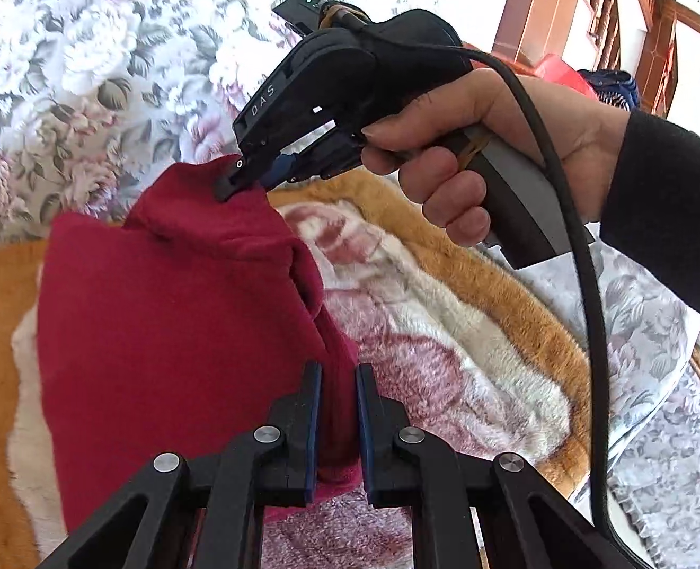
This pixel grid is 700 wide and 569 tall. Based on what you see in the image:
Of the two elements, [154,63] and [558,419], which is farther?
[154,63]

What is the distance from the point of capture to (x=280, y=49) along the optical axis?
1.208 ft

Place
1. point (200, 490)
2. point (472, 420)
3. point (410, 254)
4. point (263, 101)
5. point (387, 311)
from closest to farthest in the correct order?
point (200, 490) → point (263, 101) → point (472, 420) → point (387, 311) → point (410, 254)

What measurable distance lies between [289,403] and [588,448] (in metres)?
0.255

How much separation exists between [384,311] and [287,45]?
0.397 metres

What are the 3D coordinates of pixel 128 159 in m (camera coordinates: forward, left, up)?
(0.304, 0.261, 0.152)

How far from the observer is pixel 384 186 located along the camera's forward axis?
15.99 inches

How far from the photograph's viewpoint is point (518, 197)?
121 mm

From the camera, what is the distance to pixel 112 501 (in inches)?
1.79

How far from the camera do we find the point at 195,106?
1.088 ft

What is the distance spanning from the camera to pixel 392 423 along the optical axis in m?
0.085

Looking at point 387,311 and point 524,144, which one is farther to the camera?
point 387,311

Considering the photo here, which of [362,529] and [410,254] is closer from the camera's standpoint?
[362,529]

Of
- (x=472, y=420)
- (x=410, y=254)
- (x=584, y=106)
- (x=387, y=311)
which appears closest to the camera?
(x=584, y=106)

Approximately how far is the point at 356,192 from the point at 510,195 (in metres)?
0.310

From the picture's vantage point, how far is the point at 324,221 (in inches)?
14.39

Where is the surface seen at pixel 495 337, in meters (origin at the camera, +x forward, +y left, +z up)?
(0.260, -0.126, -0.044)

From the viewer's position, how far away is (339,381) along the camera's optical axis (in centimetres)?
11.7

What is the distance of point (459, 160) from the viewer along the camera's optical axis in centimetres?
13.3

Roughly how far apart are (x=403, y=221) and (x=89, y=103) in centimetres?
41.4

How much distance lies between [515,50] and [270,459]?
1334mm

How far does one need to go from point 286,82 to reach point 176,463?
0.483 ft

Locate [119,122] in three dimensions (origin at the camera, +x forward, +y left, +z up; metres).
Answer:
(0.281, 0.270, 0.197)
